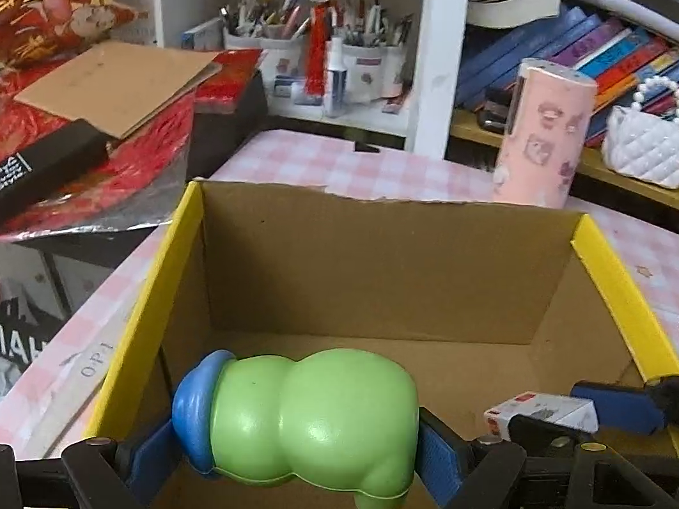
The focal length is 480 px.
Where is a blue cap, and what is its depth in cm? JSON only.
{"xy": [195, 392], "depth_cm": 12.4}
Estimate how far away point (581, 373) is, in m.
0.237
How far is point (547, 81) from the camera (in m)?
0.359
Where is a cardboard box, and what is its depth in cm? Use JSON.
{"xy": [490, 300], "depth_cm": 29.3}
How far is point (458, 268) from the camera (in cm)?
28.2
